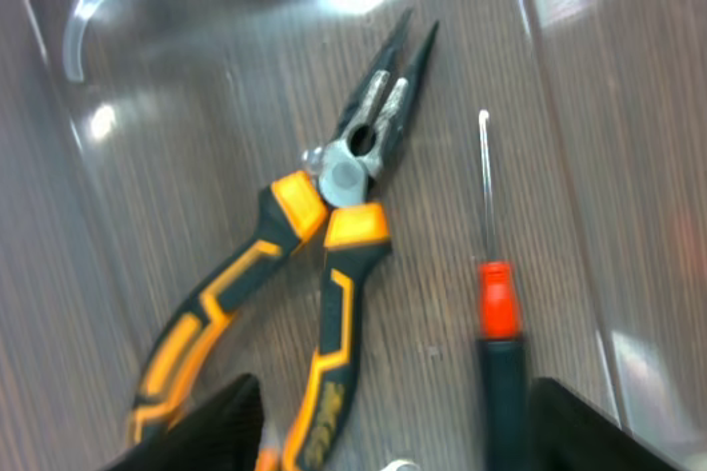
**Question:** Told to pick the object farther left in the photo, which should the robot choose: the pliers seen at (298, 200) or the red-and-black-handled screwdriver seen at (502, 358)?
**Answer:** the pliers

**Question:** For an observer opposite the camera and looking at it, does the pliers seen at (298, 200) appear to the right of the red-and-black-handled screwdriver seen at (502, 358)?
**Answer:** yes

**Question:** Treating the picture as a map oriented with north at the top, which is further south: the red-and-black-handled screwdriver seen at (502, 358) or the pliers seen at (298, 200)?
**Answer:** the red-and-black-handled screwdriver

